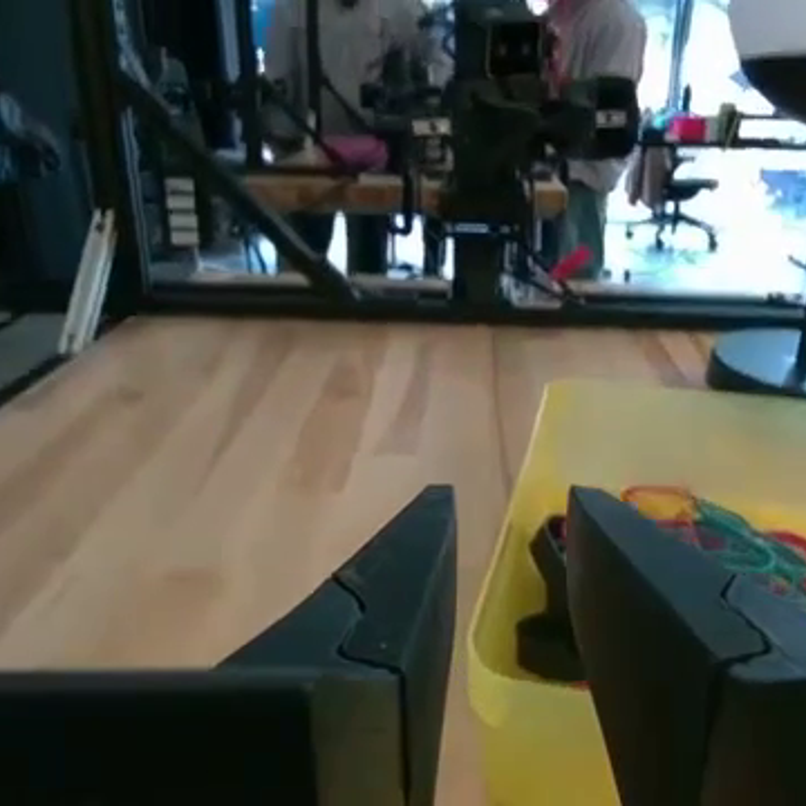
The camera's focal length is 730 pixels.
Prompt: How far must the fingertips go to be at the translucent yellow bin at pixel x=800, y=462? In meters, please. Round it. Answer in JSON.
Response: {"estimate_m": 0.37}

